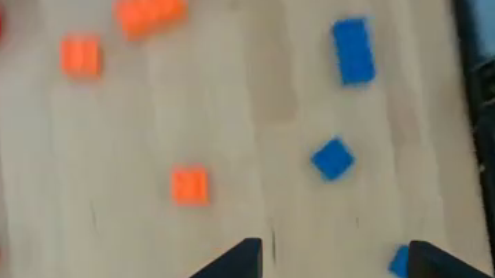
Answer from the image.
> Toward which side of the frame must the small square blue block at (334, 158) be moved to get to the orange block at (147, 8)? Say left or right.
left
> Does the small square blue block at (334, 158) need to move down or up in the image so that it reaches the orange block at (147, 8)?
up
